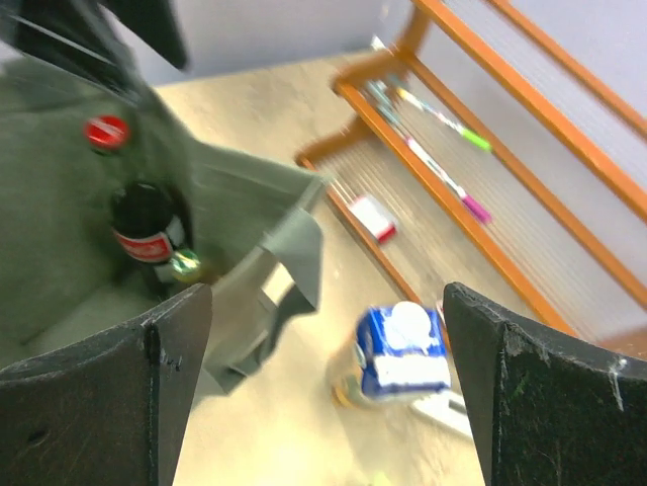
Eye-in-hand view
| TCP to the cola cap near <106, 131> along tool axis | 0.16 m |
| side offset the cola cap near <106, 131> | 0.16 m to the left |
